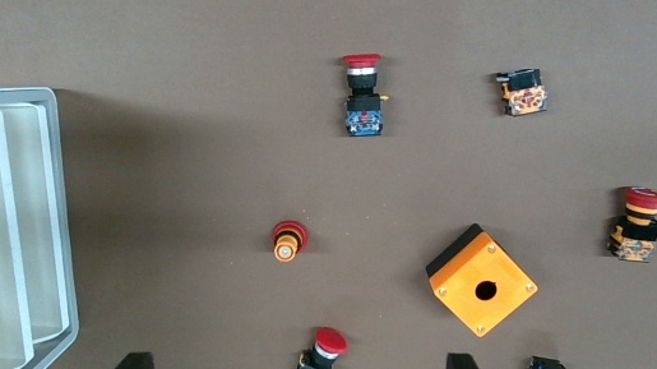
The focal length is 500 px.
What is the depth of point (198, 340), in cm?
57.5
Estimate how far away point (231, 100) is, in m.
0.505
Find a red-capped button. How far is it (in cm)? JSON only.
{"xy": [331, 341], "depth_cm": 54.6}
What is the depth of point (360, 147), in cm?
51.6
